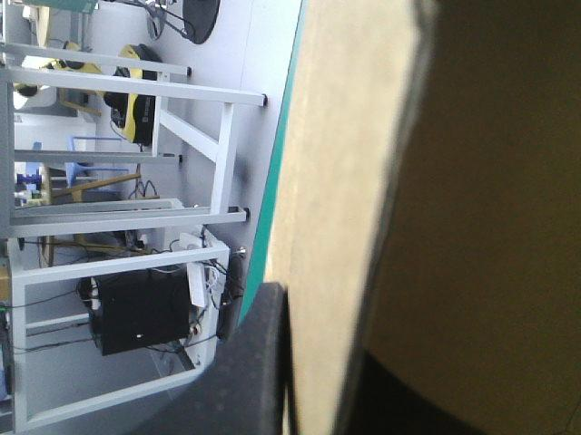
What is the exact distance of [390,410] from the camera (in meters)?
0.06

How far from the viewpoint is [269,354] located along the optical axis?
0.08 m

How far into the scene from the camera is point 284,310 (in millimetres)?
99

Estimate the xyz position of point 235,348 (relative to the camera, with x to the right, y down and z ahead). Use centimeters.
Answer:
(-1.0, 2.9, 8.4)

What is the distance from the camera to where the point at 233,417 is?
6.2 centimetres

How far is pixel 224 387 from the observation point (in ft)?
0.23

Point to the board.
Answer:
[345,181]

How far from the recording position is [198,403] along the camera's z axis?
66 mm

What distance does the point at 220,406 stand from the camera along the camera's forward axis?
0.215 ft

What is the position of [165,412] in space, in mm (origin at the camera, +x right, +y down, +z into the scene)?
(-17, 31, 65)

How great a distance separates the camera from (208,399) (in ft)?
0.22
